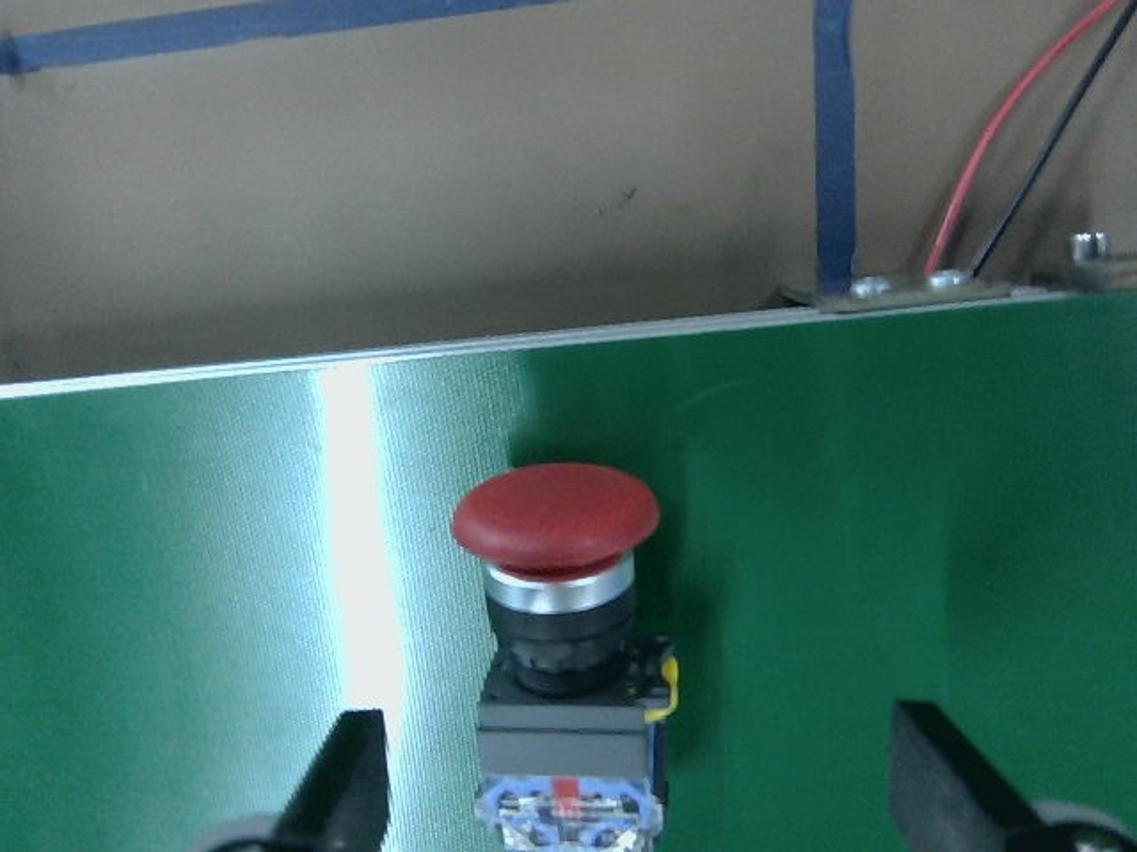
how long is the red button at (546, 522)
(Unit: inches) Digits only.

1.5

